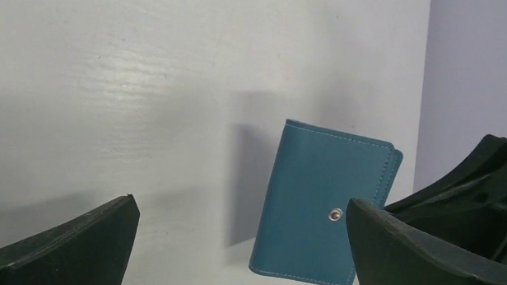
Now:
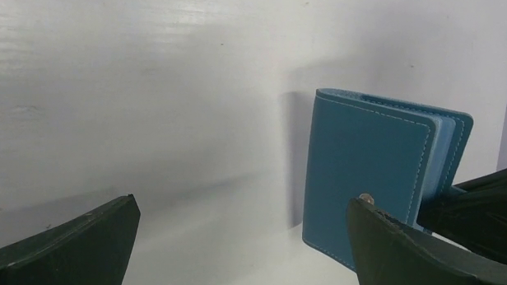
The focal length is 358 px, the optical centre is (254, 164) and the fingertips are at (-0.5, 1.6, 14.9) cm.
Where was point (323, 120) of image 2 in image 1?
[291, 144]
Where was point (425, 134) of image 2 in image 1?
[386, 155]
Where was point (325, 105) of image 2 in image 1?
[294, 131]
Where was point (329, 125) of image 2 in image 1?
[297, 149]
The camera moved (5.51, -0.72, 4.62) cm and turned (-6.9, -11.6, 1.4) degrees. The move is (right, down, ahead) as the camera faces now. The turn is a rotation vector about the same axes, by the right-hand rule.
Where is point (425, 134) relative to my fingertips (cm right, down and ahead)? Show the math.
In image 1: (386, 155)
Lens distortion: small
With the camera's turn undone = (386, 155) rotated by (6.9, 11.6, -1.4) degrees = (478, 104)
Shift in x = 478 − 425 = 53 px
Pixels from centre = 478 − 254 = 224 px
Depth = (focal length × move right − pixels from centre × move ahead) / shift = (358 × 5.51 − 224 × 4.62) / 53 = (1972.58 − 1034.88) / 53 = 937.7 / 53 = 17.7 cm
Right of the camera = (x − centre x) × depth / focal length = (425 − 254) × 17.7 / 358 = 8.5 cm
Down from the camera = (y − centre y) × depth / focal length = (134 − 164) × 17.7 / 358 = -1.5 cm
From the fingertips = (right, down, depth) − fingertips = (8.5, -1.5, 17.7) − (-0.5, 1.6, 14.9) = (9.0, -3.1, 2.8) cm
Between the fingers? no
